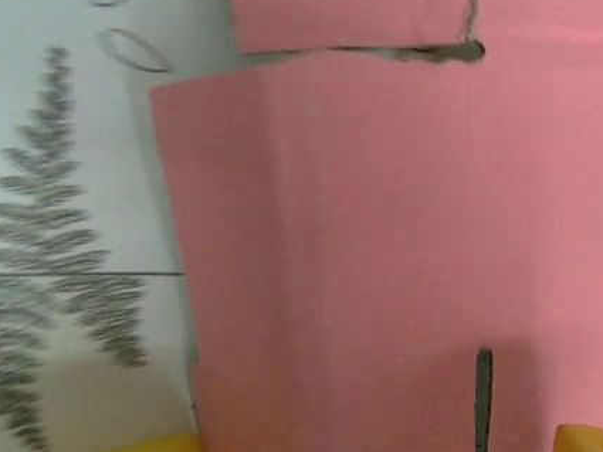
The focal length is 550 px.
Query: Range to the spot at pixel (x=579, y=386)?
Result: 98 millimetres or so.
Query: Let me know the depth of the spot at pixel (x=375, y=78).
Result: Roughly 74 millimetres.
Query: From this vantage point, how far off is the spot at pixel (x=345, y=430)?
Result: Around 76 millimetres.
